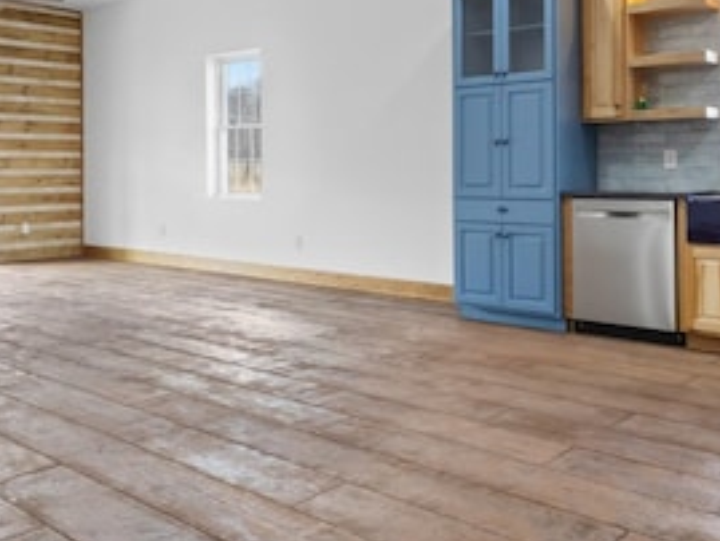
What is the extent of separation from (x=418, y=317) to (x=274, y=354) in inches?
61.8

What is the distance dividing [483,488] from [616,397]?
4.64 ft

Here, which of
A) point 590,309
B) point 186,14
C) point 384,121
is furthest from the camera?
point 186,14

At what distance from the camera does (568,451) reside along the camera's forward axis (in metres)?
3.31

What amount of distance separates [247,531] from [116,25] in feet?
25.7

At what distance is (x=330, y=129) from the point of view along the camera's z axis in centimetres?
728

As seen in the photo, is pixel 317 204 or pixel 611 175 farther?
pixel 317 204

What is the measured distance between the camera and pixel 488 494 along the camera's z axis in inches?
112

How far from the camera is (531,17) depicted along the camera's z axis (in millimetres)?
5486

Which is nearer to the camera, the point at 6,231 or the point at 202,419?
the point at 202,419

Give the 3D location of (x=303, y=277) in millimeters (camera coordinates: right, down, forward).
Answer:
(-544, 44, 7639)

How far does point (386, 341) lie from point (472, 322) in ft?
3.11

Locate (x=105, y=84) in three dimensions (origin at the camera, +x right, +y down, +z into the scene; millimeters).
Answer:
(-3009, -2193, 9232)

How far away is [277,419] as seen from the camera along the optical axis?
11.6 ft

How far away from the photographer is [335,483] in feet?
9.44

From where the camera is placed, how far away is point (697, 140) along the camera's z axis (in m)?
5.56

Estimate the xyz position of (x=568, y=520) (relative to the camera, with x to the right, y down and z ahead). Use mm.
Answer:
(595, 726, 2696)

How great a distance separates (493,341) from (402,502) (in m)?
2.62

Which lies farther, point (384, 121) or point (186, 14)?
point (186, 14)

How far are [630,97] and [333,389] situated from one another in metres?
2.92

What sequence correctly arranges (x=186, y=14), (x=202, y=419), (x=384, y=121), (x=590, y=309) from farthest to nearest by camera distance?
(x=186, y=14), (x=384, y=121), (x=590, y=309), (x=202, y=419)

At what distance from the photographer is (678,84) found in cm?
559

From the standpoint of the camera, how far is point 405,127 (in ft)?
22.2
